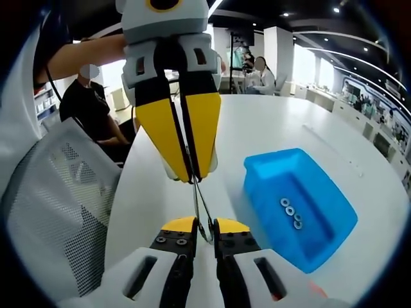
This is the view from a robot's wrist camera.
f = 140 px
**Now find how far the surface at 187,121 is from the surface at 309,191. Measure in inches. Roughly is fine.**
9 in

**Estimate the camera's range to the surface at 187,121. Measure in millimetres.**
73 mm

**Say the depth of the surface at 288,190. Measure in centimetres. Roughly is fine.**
19 cm

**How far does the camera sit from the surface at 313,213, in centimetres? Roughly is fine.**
15 cm

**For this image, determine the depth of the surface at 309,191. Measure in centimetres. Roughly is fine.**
18 cm

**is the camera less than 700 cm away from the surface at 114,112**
yes

